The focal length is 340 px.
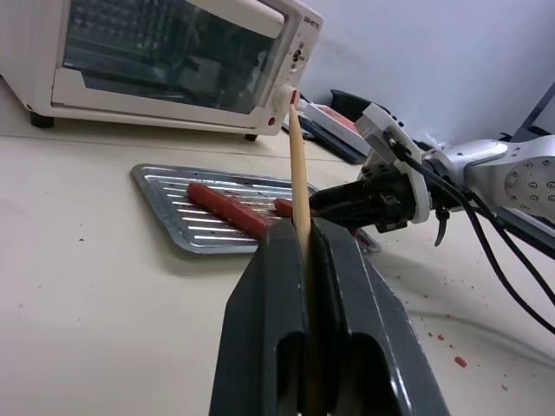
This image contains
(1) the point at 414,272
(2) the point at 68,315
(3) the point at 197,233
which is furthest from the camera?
(1) the point at 414,272

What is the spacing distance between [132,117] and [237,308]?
32.1cm

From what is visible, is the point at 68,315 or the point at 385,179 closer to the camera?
the point at 68,315

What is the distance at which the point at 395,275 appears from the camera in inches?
13.12

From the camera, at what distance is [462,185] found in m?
0.32

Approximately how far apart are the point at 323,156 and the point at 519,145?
0.36 m

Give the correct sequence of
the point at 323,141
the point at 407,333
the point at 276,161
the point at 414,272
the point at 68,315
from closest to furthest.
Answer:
the point at 407,333
the point at 68,315
the point at 414,272
the point at 276,161
the point at 323,141

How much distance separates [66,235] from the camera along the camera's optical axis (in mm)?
210

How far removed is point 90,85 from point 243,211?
173 mm

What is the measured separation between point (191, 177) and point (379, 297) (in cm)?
29.2

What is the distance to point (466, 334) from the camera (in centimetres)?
29.3

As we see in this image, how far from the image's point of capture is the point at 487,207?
1.026 feet

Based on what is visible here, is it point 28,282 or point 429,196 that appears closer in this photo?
point 28,282

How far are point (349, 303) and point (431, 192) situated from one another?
0.28m

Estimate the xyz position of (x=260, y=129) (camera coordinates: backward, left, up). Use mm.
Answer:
(-475, 20, 110)

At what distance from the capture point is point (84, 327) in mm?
162

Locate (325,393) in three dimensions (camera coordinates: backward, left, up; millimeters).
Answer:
(-66, -10, -36)

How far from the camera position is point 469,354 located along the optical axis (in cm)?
27.0

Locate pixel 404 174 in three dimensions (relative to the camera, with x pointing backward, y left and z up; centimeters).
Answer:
(-30.2, -11.4, 3.0)

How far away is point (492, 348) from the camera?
29.1 centimetres

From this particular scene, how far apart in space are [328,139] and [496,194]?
1.390 ft

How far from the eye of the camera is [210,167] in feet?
1.29

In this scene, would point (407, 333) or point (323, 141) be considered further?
point (323, 141)
